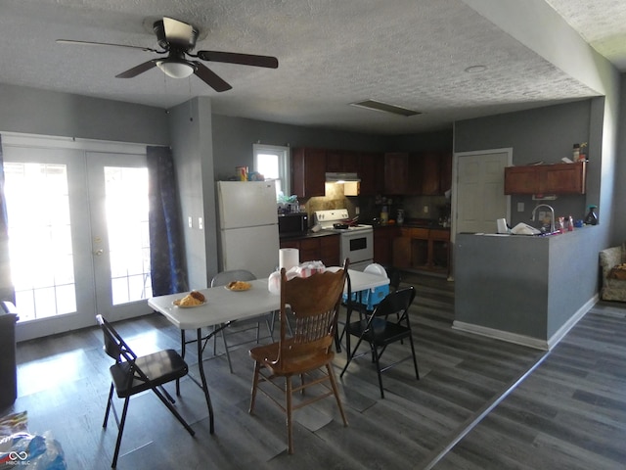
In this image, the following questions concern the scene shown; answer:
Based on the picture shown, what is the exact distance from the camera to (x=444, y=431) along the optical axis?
2346 millimetres

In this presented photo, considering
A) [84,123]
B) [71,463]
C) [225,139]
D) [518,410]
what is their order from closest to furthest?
[71,463] → [518,410] → [84,123] → [225,139]

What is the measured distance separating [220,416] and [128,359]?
0.81 m

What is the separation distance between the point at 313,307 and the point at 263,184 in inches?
108

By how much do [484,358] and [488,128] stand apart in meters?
3.60

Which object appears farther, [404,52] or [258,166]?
[258,166]

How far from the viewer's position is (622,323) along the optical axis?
4.14 m

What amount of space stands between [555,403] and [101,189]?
4713 millimetres

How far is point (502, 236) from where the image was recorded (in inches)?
144

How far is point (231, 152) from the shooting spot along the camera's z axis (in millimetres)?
5176

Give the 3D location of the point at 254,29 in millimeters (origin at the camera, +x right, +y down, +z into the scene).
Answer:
(-382, -1345, 2500)

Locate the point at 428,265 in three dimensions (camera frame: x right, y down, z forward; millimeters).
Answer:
(2015, 536, 6625)

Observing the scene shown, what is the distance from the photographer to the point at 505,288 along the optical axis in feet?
12.1

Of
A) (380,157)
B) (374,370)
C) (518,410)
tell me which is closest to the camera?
(518,410)

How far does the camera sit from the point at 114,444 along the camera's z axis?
2293mm

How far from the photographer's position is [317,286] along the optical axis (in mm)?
2131

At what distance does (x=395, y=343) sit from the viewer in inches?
146

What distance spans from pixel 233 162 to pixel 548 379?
4.25 m

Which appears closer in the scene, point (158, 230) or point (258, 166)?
point (158, 230)

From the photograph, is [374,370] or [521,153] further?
[521,153]

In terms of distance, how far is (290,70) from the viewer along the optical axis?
3.27m

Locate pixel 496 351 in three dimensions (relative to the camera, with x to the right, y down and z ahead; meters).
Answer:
(1.68, 1.06, 3.48)

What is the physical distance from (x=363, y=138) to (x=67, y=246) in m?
5.05
